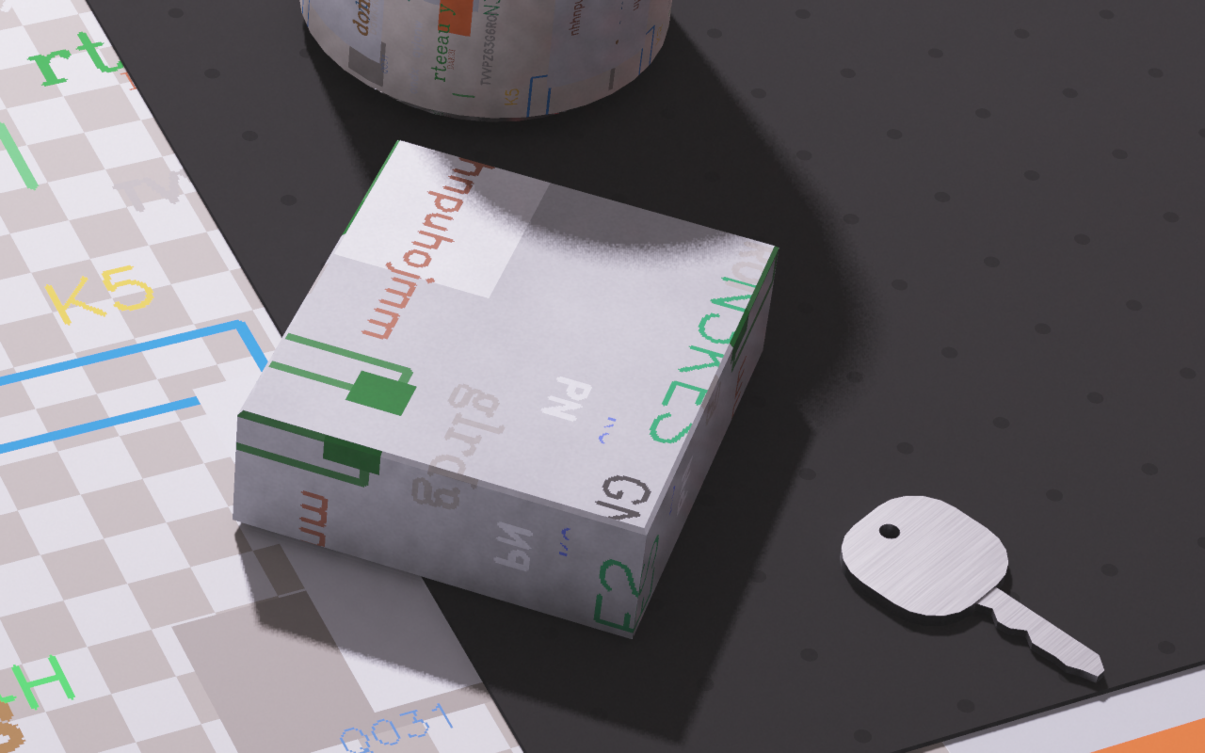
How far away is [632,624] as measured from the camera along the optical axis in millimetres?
768

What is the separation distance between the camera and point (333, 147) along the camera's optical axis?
34.03 inches

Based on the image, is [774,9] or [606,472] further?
[774,9]

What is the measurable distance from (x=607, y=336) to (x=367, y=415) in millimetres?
50

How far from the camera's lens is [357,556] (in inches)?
30.67

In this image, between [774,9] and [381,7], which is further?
[774,9]

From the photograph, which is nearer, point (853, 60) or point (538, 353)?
point (538, 353)

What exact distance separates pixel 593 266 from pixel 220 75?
11.5cm

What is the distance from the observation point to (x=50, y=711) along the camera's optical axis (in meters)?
0.748

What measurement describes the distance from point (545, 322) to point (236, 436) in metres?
0.062

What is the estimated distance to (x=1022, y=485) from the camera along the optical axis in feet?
2.658

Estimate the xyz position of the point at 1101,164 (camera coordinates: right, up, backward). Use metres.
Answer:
(0.103, 0.044, -0.883)

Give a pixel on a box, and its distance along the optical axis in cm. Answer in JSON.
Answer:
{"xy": [506, 387], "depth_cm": 77.6}

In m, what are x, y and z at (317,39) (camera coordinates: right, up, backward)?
(-0.058, 0.069, -0.878)

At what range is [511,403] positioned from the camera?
77.3cm

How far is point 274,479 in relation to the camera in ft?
2.536

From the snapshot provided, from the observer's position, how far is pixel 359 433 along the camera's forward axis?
76.3 centimetres

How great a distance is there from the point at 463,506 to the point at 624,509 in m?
0.029
